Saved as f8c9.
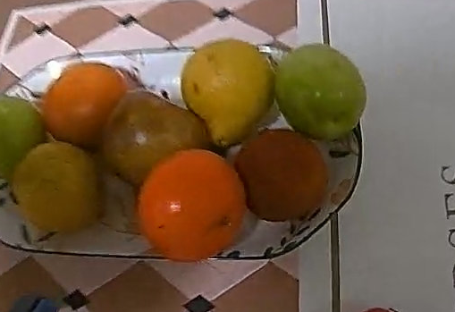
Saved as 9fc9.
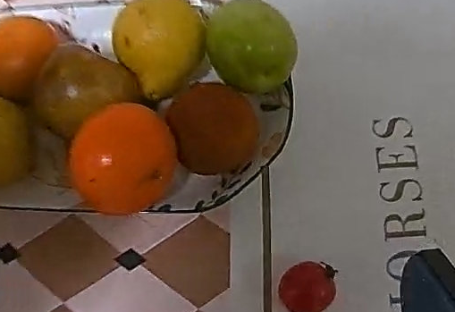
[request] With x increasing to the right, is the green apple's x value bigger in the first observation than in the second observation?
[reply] yes
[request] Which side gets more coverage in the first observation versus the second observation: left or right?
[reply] left
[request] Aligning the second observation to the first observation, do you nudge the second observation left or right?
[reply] right
